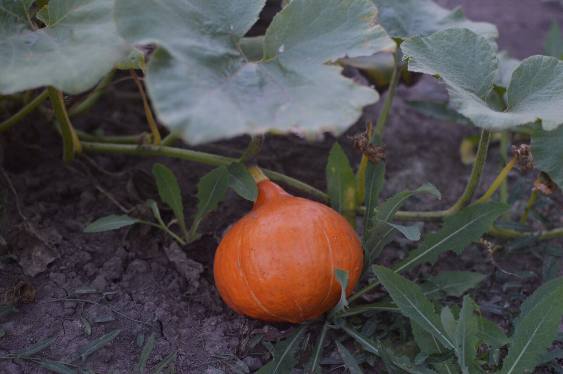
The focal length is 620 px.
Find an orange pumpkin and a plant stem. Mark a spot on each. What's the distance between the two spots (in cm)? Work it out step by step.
Orange pumpkin: at (286, 258), depth ≈ 65.1 cm
Plant stem: at (197, 158), depth ≈ 79.6 cm
Difference in the image plane ≈ 16.1 cm
Depth difference = 79.6 − 65.1 = 14.5 cm
Straight-line distance = √(difference in the image plane² + depth difference²) = √(16.1² + 14.5²) = 21.7 cm
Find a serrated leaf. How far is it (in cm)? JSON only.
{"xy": [455, 233], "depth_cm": 72.7}
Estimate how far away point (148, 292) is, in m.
0.735
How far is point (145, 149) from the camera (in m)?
0.823
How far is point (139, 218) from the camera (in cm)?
80.0
